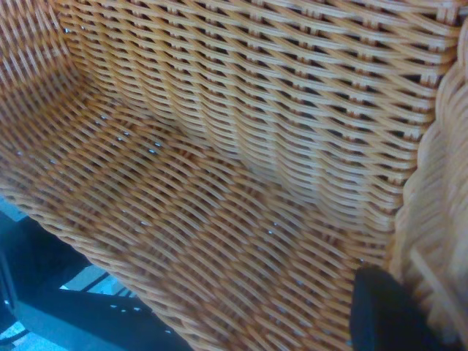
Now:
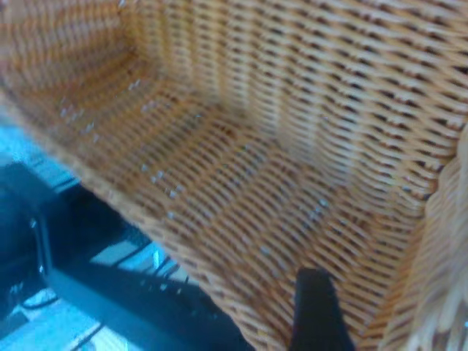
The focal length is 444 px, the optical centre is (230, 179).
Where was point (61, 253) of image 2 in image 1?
[26, 284]
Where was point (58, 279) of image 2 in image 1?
[25, 311]
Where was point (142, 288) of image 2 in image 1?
[114, 312]
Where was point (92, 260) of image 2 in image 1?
[60, 288]
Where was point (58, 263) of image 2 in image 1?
[23, 296]
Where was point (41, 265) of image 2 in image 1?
[6, 299]
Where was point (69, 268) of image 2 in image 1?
[36, 299]
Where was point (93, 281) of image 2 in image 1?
[62, 310]
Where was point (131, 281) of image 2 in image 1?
[102, 305]
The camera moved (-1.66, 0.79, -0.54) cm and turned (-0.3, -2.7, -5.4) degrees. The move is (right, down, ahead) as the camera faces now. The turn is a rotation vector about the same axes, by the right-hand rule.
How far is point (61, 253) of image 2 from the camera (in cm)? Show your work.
Same point in image 1: (26, 284)
Lens distortion: small
With the camera's turn undone = (26, 284) rotated by (0.3, 2.7, 5.4) degrees = (42, 261)
Disparity in x = 42 − 61 = -19 px
Pixels from centre = 42 − 230 = -188 px
Depth = (focal length × move right − pixels from centre × move ahead) / disparity = (444 × (-1.66) − (-188) × (-0.54)) / (-19) = (-737.04 − 101.52) / (-19) = -838.56 / (-19) = 44.1 cm
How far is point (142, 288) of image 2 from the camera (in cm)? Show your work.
Same point in image 1: (114, 312)
Lens distortion: small
With the camera's turn undone = (114, 312) rotated by (0.3, 2.7, 5.4) degrees = (125, 298)
Disparity in x = 125 − 142 = -17 px
Pixels from centre = 125 − 230 = -105 px
Depth = (focal length × move right − pixels from centre × move ahead) / disparity = (444 × (-1.66) − (-105) × (-0.54)) / (-17) = (-737.04 − 56.7) / (-17) = -793.74 / (-17) = 46.7 cm
